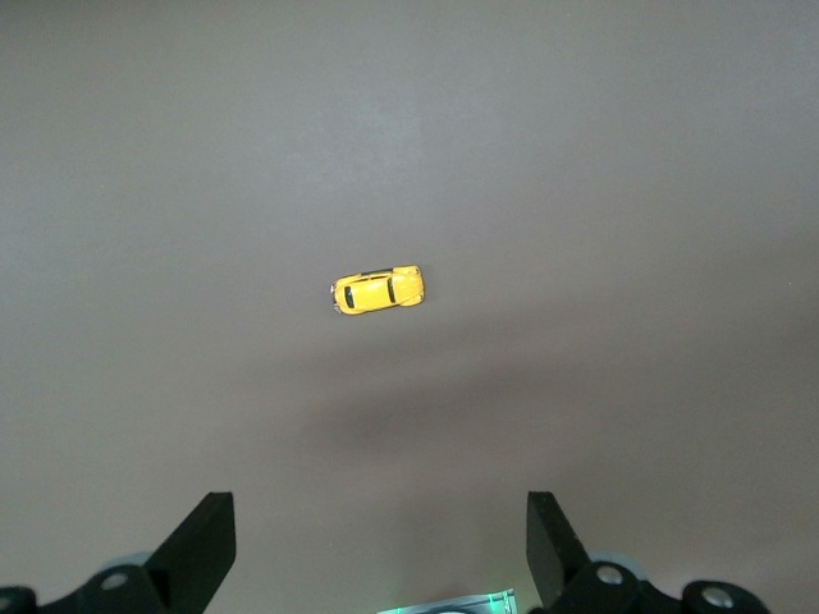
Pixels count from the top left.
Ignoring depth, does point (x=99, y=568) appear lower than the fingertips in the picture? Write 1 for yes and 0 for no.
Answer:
1
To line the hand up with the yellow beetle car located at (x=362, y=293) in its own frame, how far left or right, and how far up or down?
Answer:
4.9 centimeters left, 4.8 centimeters up
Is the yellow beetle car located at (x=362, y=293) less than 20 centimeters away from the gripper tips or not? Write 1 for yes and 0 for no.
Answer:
0
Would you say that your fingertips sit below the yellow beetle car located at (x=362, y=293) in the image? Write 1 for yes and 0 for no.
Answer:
1
